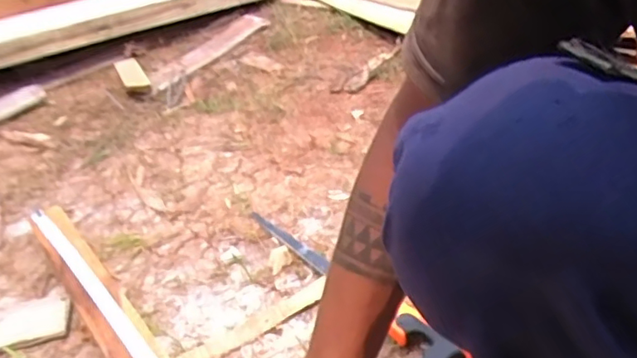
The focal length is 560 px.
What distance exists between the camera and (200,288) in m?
0.881

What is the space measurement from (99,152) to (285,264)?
59.4 centimetres

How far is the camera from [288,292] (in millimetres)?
854

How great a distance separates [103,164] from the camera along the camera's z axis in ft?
3.954

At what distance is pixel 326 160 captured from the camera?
113.1 cm

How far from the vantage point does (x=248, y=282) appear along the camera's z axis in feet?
2.899

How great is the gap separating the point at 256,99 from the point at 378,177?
986 mm

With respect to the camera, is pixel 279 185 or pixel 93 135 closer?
pixel 279 185

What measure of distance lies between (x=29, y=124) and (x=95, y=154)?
0.925ft

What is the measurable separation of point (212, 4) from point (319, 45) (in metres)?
0.426

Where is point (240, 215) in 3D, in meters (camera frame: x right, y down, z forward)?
(-0.141, 0.067, 1.011)

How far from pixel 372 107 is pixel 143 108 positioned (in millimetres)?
578

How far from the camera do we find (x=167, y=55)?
161.6cm

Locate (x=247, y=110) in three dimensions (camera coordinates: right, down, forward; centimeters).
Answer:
(-16.9, -16.3, 132.5)

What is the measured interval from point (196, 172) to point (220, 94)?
32.1 cm

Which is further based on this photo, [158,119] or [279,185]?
[158,119]

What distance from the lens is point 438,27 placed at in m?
0.331

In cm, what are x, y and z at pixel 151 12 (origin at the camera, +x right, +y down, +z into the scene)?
(-48.2, -48.2, 160.6)

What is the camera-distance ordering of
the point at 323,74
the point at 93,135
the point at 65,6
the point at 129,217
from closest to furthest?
the point at 129,217 < the point at 93,135 < the point at 323,74 < the point at 65,6

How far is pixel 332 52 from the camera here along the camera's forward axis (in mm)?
1519

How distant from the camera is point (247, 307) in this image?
2.754 ft

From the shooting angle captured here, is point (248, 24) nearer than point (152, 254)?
No

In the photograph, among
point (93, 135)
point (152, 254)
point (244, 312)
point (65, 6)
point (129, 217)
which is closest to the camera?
point (244, 312)
